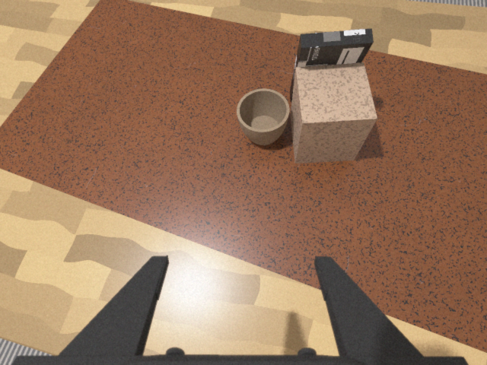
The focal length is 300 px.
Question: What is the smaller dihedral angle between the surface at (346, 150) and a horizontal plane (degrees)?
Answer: 90 degrees

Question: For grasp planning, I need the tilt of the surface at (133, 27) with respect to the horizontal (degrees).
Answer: 0 degrees

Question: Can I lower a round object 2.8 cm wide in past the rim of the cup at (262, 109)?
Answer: yep

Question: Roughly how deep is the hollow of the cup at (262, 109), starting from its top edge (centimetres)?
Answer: 4.0 cm

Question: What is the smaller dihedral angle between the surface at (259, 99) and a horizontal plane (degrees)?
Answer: 84 degrees

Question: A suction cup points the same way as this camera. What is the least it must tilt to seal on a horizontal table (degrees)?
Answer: 24 degrees

